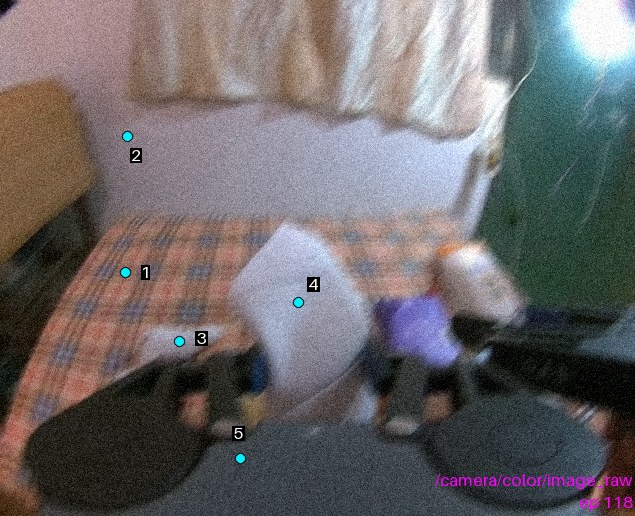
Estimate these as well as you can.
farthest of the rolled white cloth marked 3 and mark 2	Mark 2.
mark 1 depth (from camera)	18 inches.
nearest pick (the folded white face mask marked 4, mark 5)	Mark 5.
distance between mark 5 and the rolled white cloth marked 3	13 inches.
